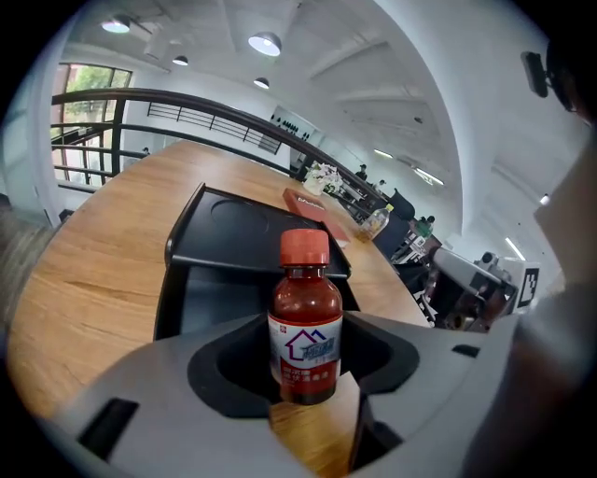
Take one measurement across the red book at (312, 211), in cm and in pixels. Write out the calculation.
True span ~ 27.4 cm
Edge pixels: (284, 191), (348, 237)
Span in pixels = sqrt((348 - 284)**2 + (237 - 191)**2) = 79 px
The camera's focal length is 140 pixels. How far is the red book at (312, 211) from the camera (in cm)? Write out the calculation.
Distance = focal length * true span / span in pixels = 140 * 27.4 / 79 = 48.6 cm
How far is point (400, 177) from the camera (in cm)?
489.5
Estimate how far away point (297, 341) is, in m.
0.07
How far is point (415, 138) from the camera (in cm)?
305.8
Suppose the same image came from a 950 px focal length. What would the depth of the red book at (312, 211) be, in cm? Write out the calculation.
Distance = focal length * true span / span in pixels = 950 * 27.4 / 79 = 329.5 cm
